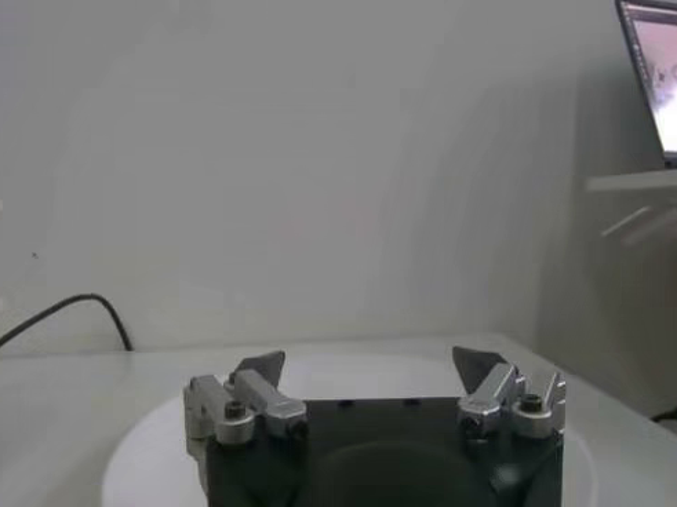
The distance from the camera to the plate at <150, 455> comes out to 31 cm.
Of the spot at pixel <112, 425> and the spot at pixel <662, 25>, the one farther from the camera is the spot at pixel <662, 25>.
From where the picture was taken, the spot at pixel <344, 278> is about 65 cm away.
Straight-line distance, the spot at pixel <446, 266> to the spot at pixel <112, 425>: 46 cm.
